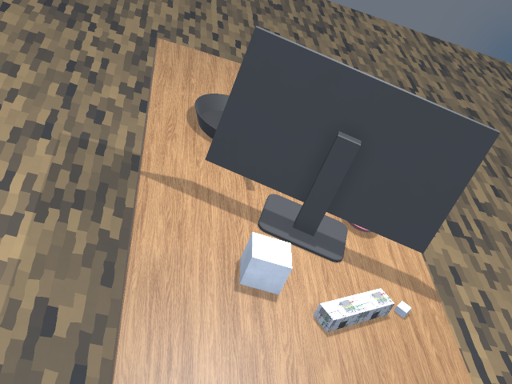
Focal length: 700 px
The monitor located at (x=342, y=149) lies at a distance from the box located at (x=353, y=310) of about thirty-six centimetres.
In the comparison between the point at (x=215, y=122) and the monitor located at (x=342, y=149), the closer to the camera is the monitor located at (x=342, y=149).
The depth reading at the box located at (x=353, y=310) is one hundred forty-eight centimetres.
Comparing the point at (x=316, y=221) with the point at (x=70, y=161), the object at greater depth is the point at (x=70, y=161).
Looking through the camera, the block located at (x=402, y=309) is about one hundred fifty-seven centimetres away.
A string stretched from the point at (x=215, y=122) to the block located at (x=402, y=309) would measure seventy-seven centimetres.
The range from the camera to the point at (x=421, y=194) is one hundred sixty-one centimetres.
